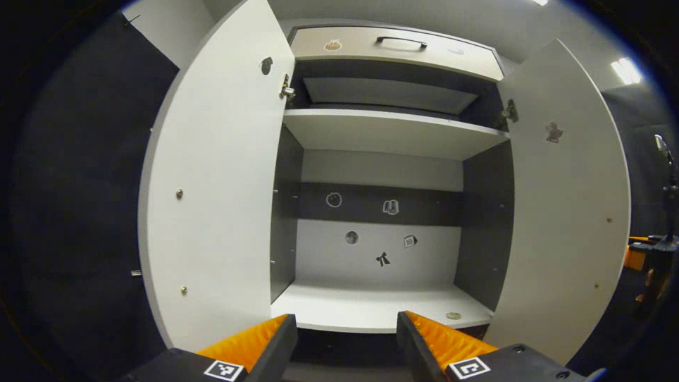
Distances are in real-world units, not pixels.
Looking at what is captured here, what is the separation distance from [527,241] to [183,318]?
1.712 feet

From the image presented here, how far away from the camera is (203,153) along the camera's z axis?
0.197 m

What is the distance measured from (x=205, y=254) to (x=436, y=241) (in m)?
0.612

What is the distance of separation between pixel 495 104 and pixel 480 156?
6.88 inches

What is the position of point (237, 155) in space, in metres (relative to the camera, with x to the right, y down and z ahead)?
(-0.130, -0.053, 0.264)

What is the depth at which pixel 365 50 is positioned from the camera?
0.417m

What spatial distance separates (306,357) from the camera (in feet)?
1.446

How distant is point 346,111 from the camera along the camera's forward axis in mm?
424

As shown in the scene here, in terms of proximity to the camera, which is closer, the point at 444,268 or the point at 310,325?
the point at 310,325

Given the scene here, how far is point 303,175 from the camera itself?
26.98 inches

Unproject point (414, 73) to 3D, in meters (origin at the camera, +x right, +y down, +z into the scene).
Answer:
(0.174, -0.323, 0.451)

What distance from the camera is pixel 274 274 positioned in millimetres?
456

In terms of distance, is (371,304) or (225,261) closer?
(225,261)

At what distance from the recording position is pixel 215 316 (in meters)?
0.197

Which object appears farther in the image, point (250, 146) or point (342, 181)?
point (342, 181)

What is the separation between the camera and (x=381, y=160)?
67.3 cm

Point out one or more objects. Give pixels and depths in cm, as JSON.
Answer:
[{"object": "cabinet", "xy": [389, 129], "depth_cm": 47.4}]

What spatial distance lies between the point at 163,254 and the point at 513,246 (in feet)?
1.753
